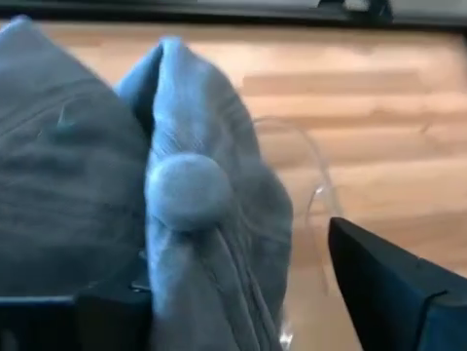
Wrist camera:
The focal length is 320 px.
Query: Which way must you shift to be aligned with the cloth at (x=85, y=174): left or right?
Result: left
